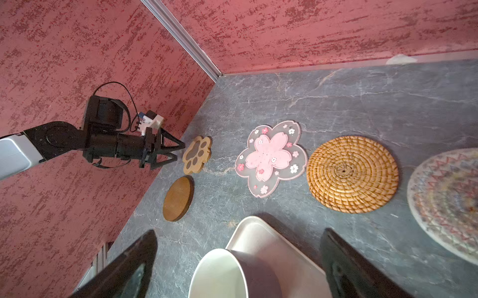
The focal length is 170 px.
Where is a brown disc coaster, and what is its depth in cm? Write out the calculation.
Pixel: (352, 169)
Edge pixels: (352, 135), (352, 213)
Span in the image = 213 - 135 = 78 px
Actual span ≈ 10.4 cm
Depth = focal length * actual span / span in the image = 170 * 10.4 / 78 = 22.7 cm
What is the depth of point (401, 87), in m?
0.24
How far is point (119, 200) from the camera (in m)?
0.60
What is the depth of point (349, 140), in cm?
25.1
